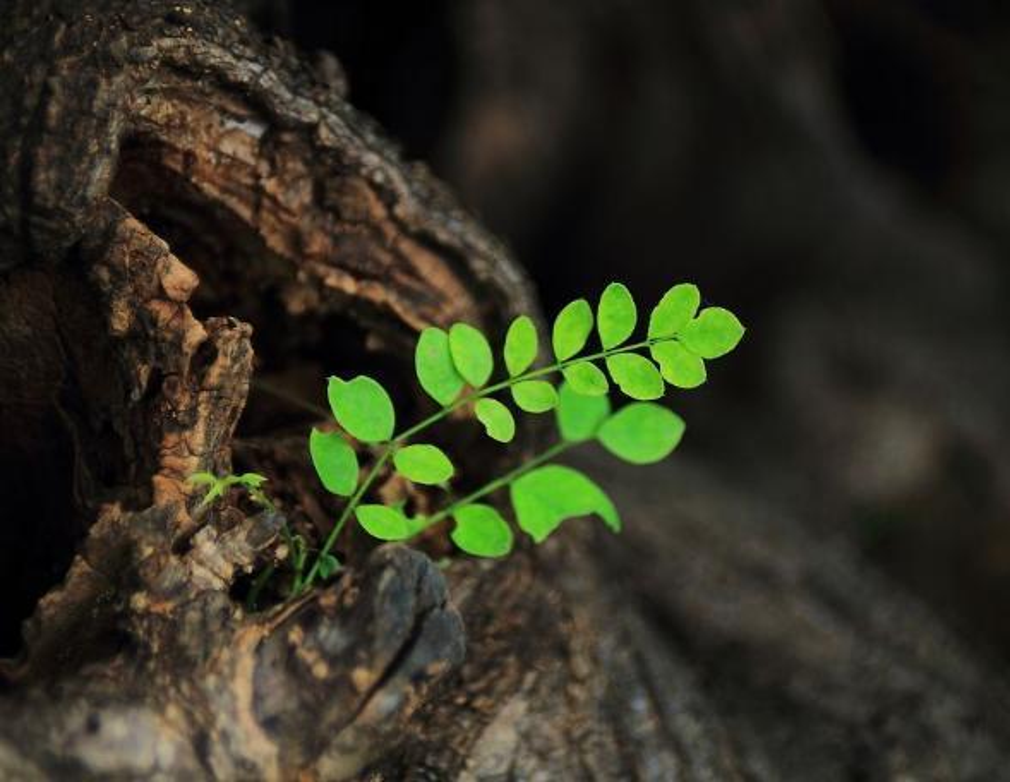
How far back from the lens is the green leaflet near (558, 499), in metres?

~0.37 meters

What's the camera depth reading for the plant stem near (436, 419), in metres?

~0.35 meters

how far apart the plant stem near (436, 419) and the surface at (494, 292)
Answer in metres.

~0.06 meters

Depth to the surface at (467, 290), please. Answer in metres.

~0.40 meters

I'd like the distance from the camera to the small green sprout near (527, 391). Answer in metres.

~0.35 meters

